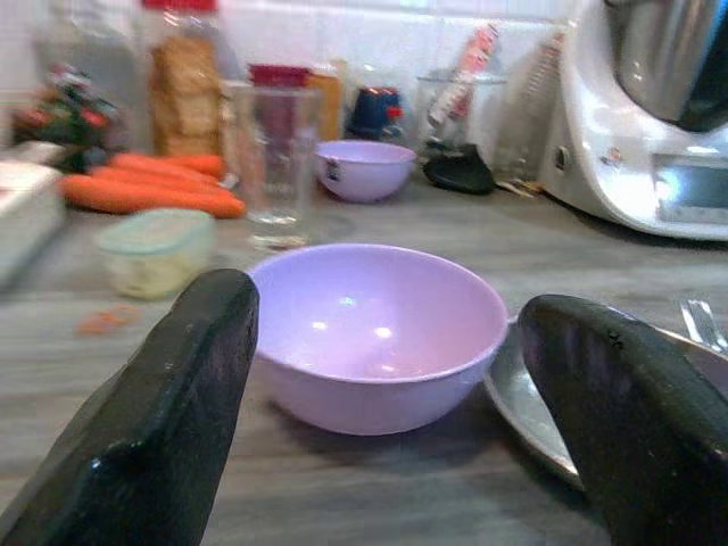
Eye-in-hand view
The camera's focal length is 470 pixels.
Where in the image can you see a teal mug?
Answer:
no teal mug in view
Camera-to-lilac plastic bowl at (375,332) range (inches)? Round it. Just the number.
Answer:
12
